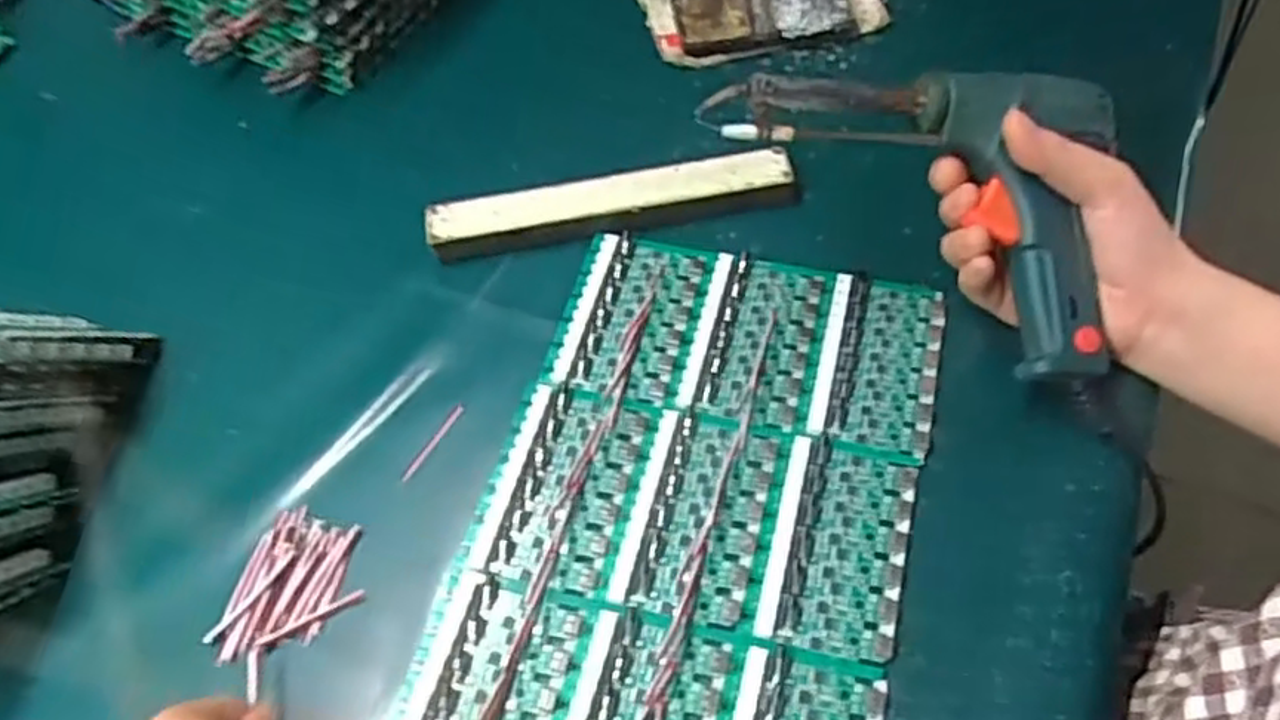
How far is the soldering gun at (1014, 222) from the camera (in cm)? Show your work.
Opposite edges: (697, 116), (1113, 116)
Real size: about 19.1 cm
Size in the image = 1113 - 697 = 416 px
Focal length: about 920 px
Distance = focal length * real size / size in the image = 920 * 19.1 / 416 = 42.2 cm
